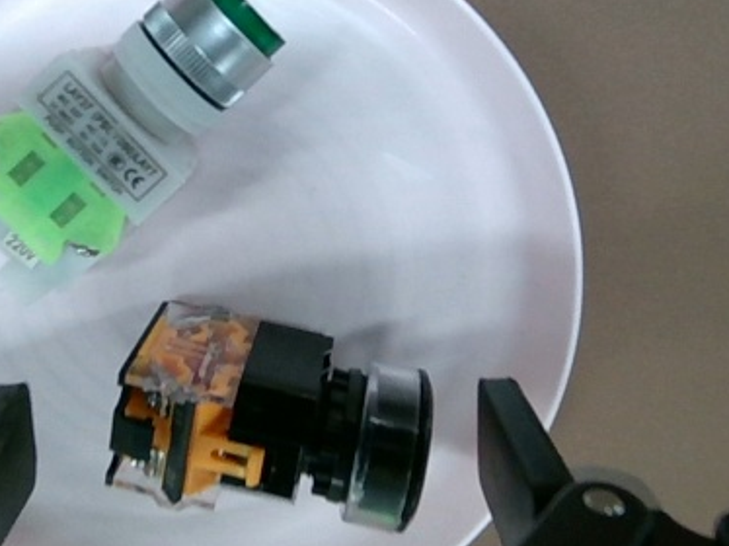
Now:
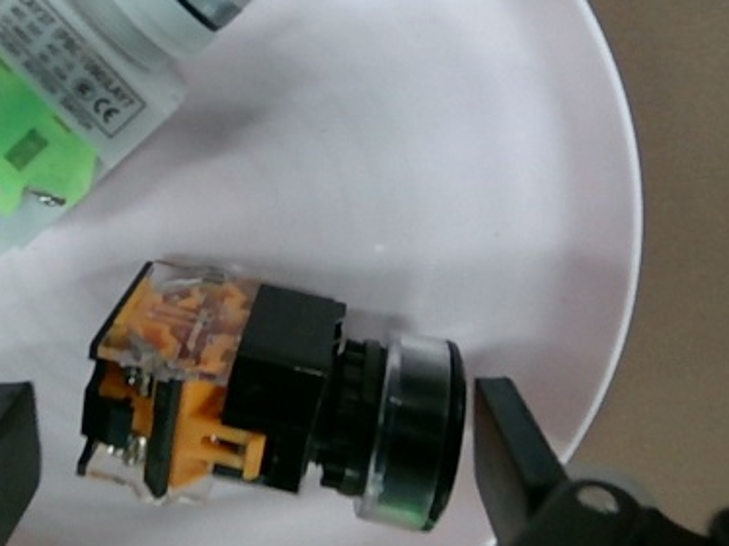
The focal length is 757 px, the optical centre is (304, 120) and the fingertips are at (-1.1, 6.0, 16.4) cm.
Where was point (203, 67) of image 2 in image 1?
[213, 137]
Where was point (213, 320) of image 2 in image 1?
[220, 352]
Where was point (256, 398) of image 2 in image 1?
[257, 418]
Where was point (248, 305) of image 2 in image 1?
[250, 339]
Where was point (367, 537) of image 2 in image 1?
[352, 538]
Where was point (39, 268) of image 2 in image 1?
[72, 306]
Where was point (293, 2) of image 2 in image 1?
[288, 82]
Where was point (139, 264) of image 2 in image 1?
[157, 303]
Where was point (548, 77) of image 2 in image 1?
[501, 141]
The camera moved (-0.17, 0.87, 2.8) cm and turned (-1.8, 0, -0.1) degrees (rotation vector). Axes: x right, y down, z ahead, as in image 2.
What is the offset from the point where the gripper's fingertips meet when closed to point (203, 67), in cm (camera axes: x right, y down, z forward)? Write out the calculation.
Same point in image 1: (213, 137)
Lens distortion: small
Corrected for the turn = (213, 137) rotated by (1.8, 0, 0.1) degrees = (213, 113)
Shift in y = 113 - 67 = 46 px
Pixels from centre = 113 - 120 = -7 px
Depth = (focal length · move down - pixels from centre · move ahead) / shift = (757 · 0.87 - (-7) · 2.8) / 46 = (658.59 - (-19.6)) / 46 = 678.19 / 46 = 14.7 cm
Right of the camera = (x - centre x) · depth / focal length = (203 - 304) · 14.7 / 757 = -2.0 cm
Down from the camera = (y - centre y) · depth / focal length = (67 - 120) · 14.7 / 757 = -1.0 cm
Offset = (right, down, depth) - fingertips = (-2.0, -1.0, 14.7) - (-1.1, 6.0, 16.4) = (-0.9, -7.0, -1.7) cm
Between the fingers? no
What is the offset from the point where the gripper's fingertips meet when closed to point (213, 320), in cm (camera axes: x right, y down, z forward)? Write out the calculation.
Same point in image 1: (220, 352)
Lens distortion: small
Corrected for the turn = (220, 352) rotated by (1.8, 0, 0.1) degrees = (220, 326)
Shift in x = 220 - 213 = 7 px, too small to triangulate
Depth by eye ≈ 14.5 cm
Right of the camera = (x - centre x) · depth / focal length = (213 - 304) · 14.5 / 757 = -1.7 cm
Down from the camera = (y - centre y) · depth / focal length = (320 - 120) · 14.5 / 757 = 3.8 cm
Offset = (right, down, depth) - fingertips = (-1.7, 3.8, 14.5) - (-1.1, 6.0, 16.4) = (-0.6, -2.2, -1.9) cm
Between the fingers? no
